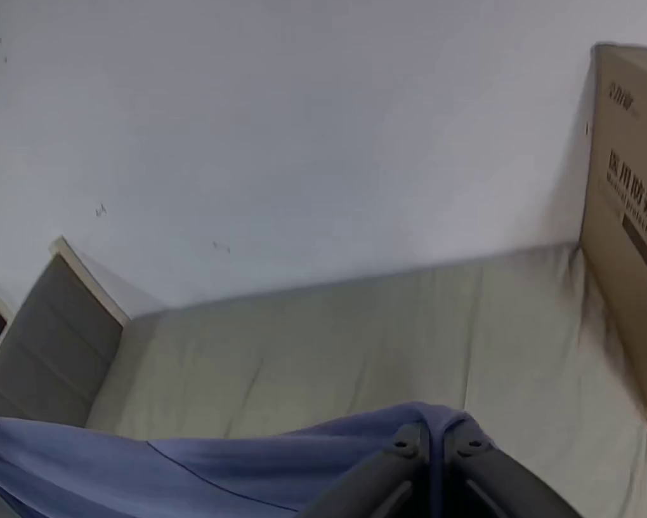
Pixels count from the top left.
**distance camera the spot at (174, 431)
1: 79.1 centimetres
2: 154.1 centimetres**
1

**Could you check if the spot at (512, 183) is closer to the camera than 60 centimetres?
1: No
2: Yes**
1

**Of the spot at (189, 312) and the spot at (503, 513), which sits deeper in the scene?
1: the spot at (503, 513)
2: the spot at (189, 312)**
2

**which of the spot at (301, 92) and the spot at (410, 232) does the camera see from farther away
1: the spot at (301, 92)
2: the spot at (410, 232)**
2

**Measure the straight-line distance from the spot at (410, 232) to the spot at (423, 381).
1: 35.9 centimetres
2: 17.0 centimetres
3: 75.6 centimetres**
1

